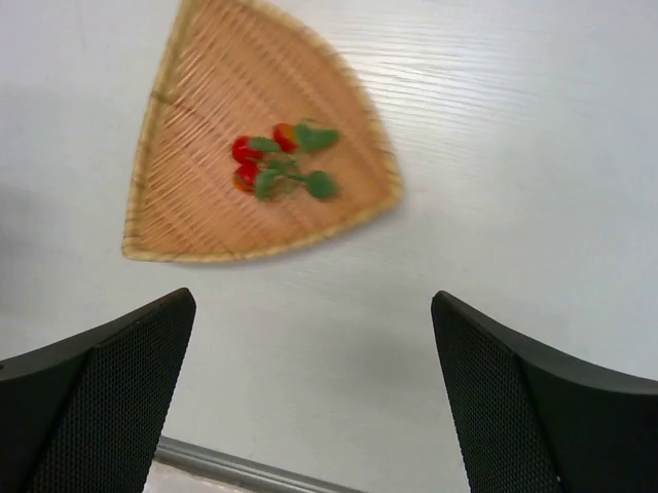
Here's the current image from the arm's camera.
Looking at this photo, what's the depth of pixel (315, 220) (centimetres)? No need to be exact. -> It's roughly 34 cm from the lens.
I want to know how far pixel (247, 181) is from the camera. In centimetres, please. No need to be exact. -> The depth is 35 cm.
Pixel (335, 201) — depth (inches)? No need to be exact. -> Its depth is about 13 in.
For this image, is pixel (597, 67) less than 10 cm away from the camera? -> no
